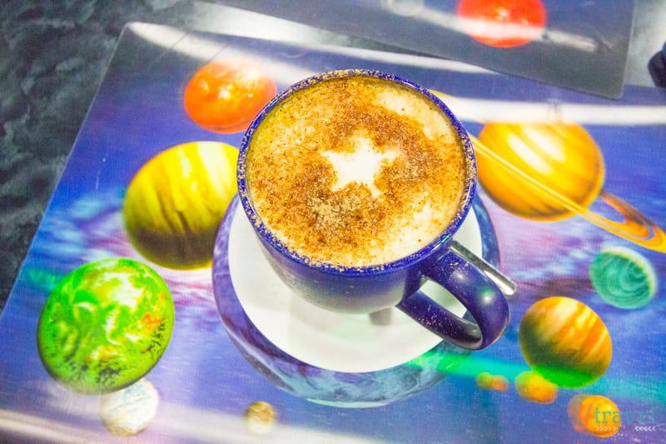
Check whether the width of the blue saucer is under 16 centimeters. Reply YES or NO.

YES

What size is the blue ceramic mug along its longest edge? Answer in a sentence.

It comes to about 13.5 centimeters.

What distance separates the blue ceramic mug at (397, 271) from the blue saucer at (328, 335)? Tell me briefly.

Just about 6.9 centimeters.

